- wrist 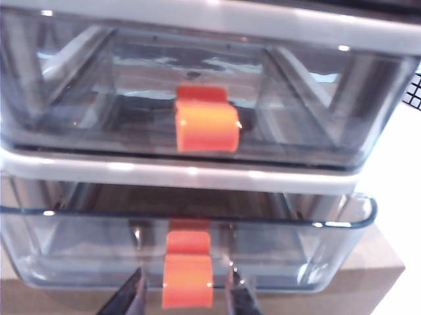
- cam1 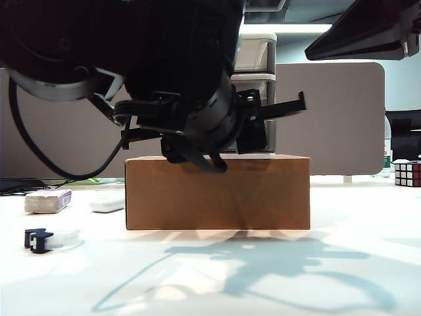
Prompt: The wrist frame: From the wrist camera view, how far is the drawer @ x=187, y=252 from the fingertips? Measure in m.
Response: About 0.018 metres.

